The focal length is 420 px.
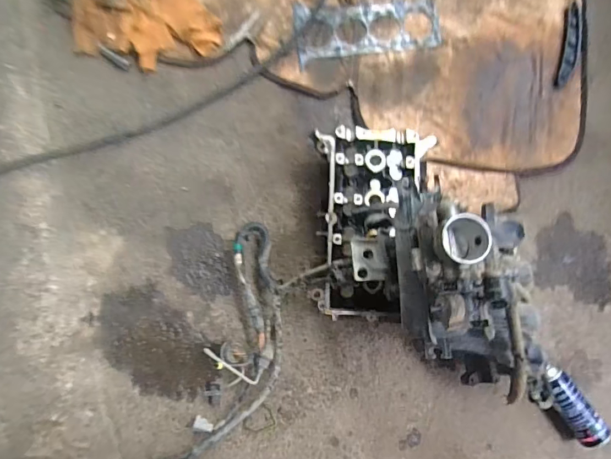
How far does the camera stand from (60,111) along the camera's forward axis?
90.7cm

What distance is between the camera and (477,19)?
995mm

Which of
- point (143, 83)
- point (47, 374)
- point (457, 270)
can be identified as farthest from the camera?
point (143, 83)

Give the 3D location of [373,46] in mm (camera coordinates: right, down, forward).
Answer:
(153, -410, 962)

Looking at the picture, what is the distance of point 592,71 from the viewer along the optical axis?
0.973m

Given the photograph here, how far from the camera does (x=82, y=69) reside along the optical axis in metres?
0.933

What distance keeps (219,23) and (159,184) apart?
380mm

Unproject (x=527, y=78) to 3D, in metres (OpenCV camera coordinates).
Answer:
(0.501, -0.339, 0.961)

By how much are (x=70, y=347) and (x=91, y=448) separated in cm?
19.2

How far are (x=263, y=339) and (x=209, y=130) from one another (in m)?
0.457

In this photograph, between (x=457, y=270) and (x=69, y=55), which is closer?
(x=457, y=270)

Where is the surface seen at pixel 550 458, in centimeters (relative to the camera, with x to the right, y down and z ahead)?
(48.5, 45.4, 80.0)

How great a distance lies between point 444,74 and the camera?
0.960 meters

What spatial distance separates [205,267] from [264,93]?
1.316 ft

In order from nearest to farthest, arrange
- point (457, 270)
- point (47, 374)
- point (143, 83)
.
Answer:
1. point (457, 270)
2. point (47, 374)
3. point (143, 83)

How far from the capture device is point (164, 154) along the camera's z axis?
89.9cm

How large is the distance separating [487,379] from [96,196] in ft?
2.787

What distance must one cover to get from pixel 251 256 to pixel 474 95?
61.0 cm

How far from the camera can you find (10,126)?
2.872 feet

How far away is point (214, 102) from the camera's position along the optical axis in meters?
0.925

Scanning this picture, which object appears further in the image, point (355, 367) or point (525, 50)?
point (525, 50)

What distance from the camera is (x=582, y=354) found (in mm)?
841
